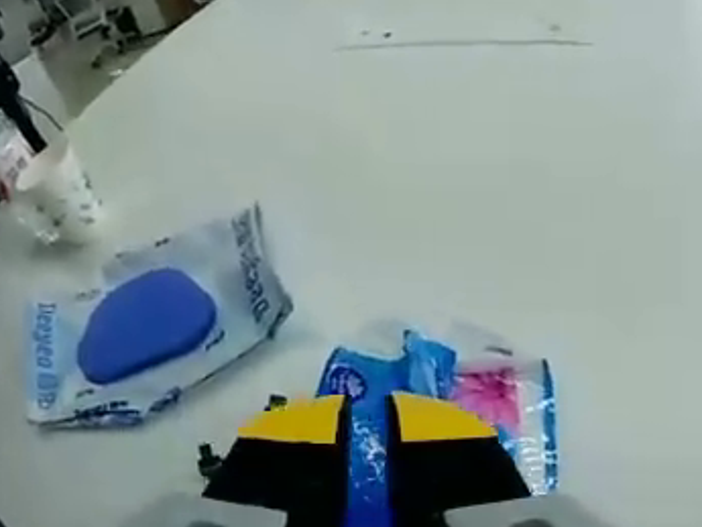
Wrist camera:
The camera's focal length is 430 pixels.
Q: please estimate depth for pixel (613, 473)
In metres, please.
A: Close to 0.150 metres.
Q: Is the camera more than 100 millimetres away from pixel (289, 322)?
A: yes
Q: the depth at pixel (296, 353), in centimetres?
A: That's 23.3 centimetres.
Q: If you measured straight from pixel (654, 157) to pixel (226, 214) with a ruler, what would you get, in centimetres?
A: 32.4 centimetres or so.
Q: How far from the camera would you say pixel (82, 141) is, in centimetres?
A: 50.7 centimetres from the camera.
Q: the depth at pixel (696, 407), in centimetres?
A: Depth: 15.0 centimetres.
